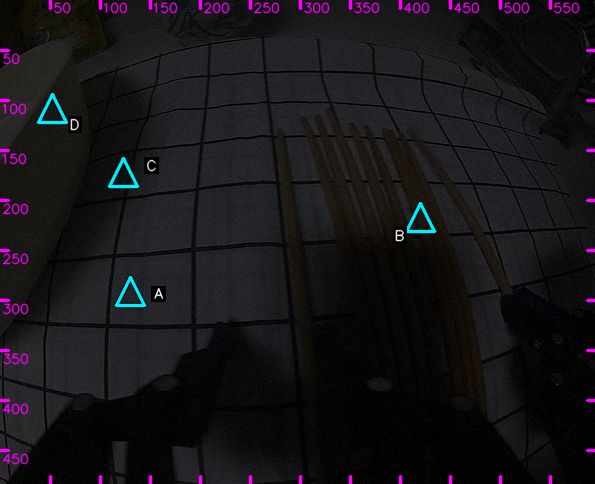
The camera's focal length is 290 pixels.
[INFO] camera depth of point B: 16 cm
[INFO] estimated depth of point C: 16 cm
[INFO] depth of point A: 13 cm
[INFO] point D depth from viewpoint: 9 cm
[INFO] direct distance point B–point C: 19 cm
